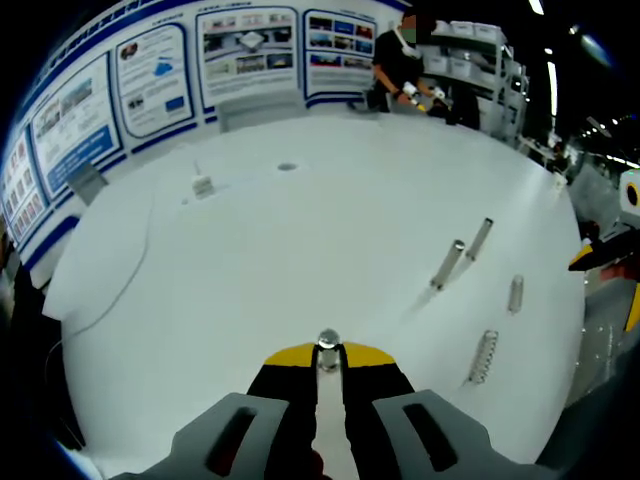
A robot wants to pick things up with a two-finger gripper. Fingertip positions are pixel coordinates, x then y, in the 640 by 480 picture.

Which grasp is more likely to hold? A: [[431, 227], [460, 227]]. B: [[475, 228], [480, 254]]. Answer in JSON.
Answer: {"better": "B", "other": "misses"}

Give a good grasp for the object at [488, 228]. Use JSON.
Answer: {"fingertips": [[466, 246], [489, 236]]}

